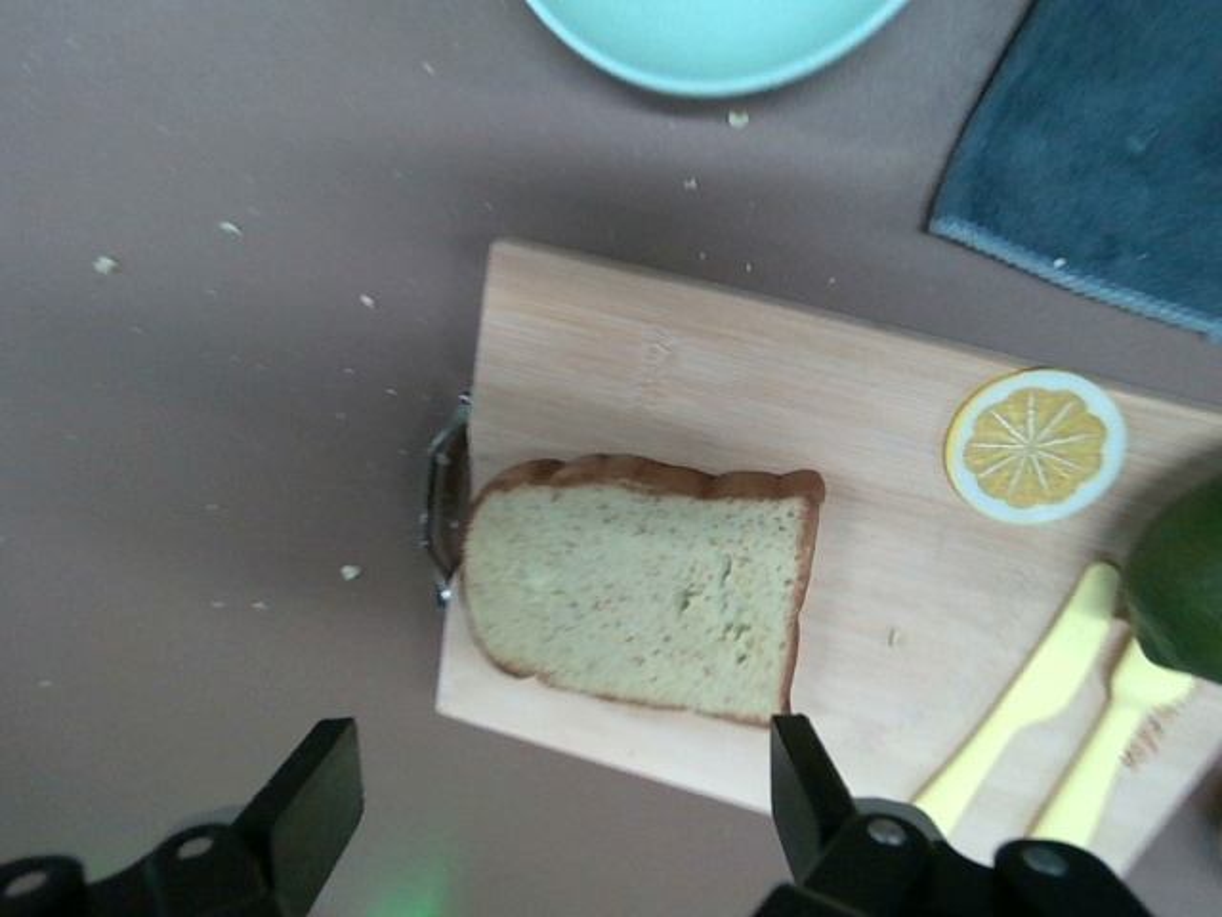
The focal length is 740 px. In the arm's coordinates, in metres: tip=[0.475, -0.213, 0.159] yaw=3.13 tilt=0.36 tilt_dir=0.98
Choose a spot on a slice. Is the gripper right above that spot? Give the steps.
Slice: pixel (638, 581)
Where the gripper would land: (652, 484)
Offset right in the picture ≈ -0.005 m
Offset up in the picture ≈ -0.043 m
Picture right, in the arm's axes = (cos(yaw), sin(yaw)) = (cos(3.13), sin(3.13)) = (-1.000, 0.012)
Picture up, in the arm's axes = (-sin(yaw), cos(yaw)) = (-0.012, -1.000)
Move = offset right × picture right + offset up × picture up = -0.005 × (-1.000, 0.012) + (-0.043) × (-0.012, -1.000) = (0.006, 0.043) m
Target = tip + move = (0.475, -0.213) + (0.006, 0.043) = (0.481, -0.170) m
Distance to move = √(0.006² + 0.043²) = 0.043 m
Lined up (within 0.02 m)? 0.043 ≥ 0.02, so no
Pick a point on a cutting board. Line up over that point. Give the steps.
Cutting board: pixel (604, 358)
Where the gripper would land: (652, 484)
Offset right in the picture ≈ -0.022 m
Offset up in the picture ≈ 0.044 m
Picture right, in the arm's axes = (cos(yaw), sin(yaw)) = (cos(3.13), sin(3.13)) = (-1.000, 0.012)
Picture up, in the arm's axes = (-sin(yaw), cos(yaw)) = (-0.012, -1.000)
Move = offset right × picture right + offset up × picture up = -0.022 × (-1.000, 0.012) + 0.044 × (-0.012, -1.000) = (0.021, -0.044) m
Target = tip + move = (0.475, -0.213) + (0.021, -0.044) = (0.496, -0.257) m
Distance to move = √(0.021² + (-0.044)²) = 0.049 m
Already lined up (within 0.02 m)? 0.049 ≥ 0.02, so no
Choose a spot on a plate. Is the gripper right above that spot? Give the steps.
Plate: pixel (701, 48)
Where the gripper would land: (652, 484)
Offset right in the picture ≈ 0.013 m
Offset up in the picture ≈ 0.144 m
Picture right, in the arm's axes = (cos(yaw), sin(yaw)) = (cos(3.13), sin(3.13)) = (-1.000, 0.012)
Picture up, in the arm's axes = (-sin(yaw), cos(yaw)) = (-0.012, -1.000)
Move = offset right × picture right + offset up × picture up = 0.013 × (-1.000, 0.012) + 0.144 × (-0.012, -1.000) = (-0.015, -0.144) m
Target = tip + move = (0.475, -0.213) + (-0.015, -0.144) = (0.460, -0.357) m
Distance to move = √((-0.015)² + (-0.144)²) = 0.145 m
Lined up (within 0.02 m)? 0.145 ≥ 0.02, so no
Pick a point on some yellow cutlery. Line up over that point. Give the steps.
Yellow cutlery: pixel (1051, 679)
Where the gripper would land: (652, 484)
Offset right in the picture ≈ 0.161 m
Offset up in the picture ≈ -0.079 m
Picture right, in the arm's axes = (cos(yaw), sin(yaw)) = (cos(3.13), sin(3.13)) = (-1.000, 0.012)
Picture up, in the arm's axes = (-sin(yaw), cos(yaw)) = (-0.012, -1.000)
Move = offset right × picture right + offset up × picture up = 0.161 × (-1.000, 0.012) + (-0.079) × (-0.012, -1.000) = (-0.160, 0.081) m
Target = tip + move = (0.475, -0.213) + (-0.160, 0.081) = (0.315, -0.132) m
Distance to move = √((-0.160)² + 0.081²) = 0.179 m
Already lined up (within 0.02 m)? 0.179 ≥ 0.02, so no
